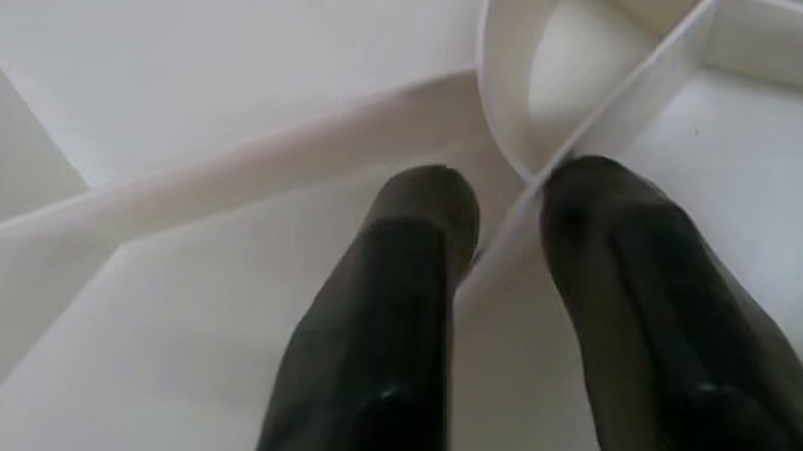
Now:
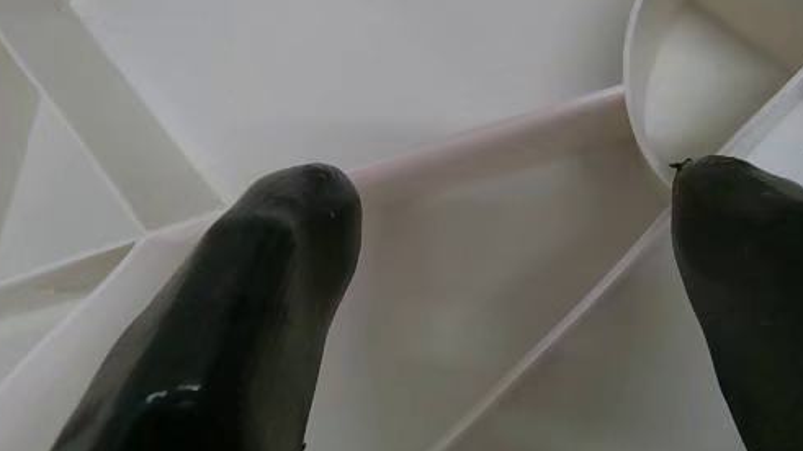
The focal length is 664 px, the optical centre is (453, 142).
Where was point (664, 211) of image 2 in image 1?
[517, 201]
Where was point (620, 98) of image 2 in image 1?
[471, 77]
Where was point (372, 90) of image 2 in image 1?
[228, 70]
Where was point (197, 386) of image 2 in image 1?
on the gripper
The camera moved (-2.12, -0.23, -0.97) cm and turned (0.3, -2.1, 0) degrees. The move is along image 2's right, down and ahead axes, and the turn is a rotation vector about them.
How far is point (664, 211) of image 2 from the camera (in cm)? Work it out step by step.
Match in image 1: (517, 201)
Lens distortion: small
With the camera's turn undone = (517, 201) rotated by (-0.3, 2.1, 0) degrees = (542, 205)
Parallax in x = 542 − 664 = -122 px
Pixels from centre = 542 − 453 = 89 px
Depth = (focal length × move right − pixels from centre × move ahead) / parallax = (664 × (-2.12) − 89 × (-0.97)) / (-122) = (-1407.68 − (-86.33)) / (-122) = -1321.35 / (-122) = 10.8 cm
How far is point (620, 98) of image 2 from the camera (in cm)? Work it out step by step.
Match in image 1: (471, 77)
Lens distortion: small
With the camera's turn undone = (471, 77) rotated by (-0.3, 2.1, 0) degrees = (495, 80)
Parallax in x = 495 − 620 = -125 px
Pixels from centre = 495 − 453 = 42 px
Depth = (focal length × move right − pixels from centre × move ahead) / parallax = (664 × (-2.12) − 42 × (-0.97)) / (-125) = (-1407.68 − (-40.74)) / (-125) = -1366.94 / (-125) = 10.9 cm
